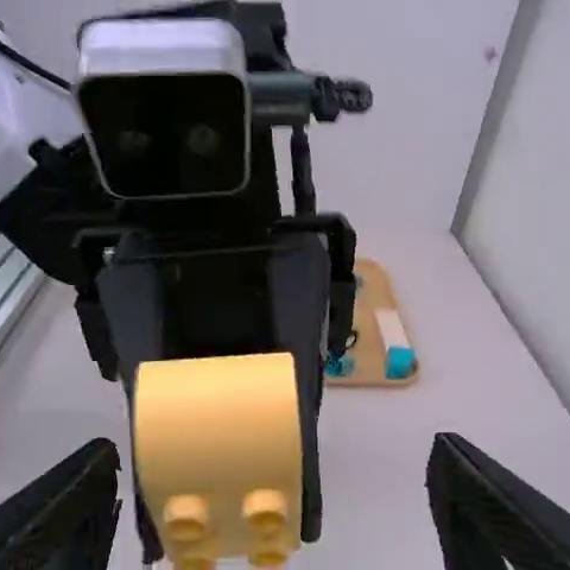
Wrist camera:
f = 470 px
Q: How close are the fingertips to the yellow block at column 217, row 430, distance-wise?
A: ~0.017 m
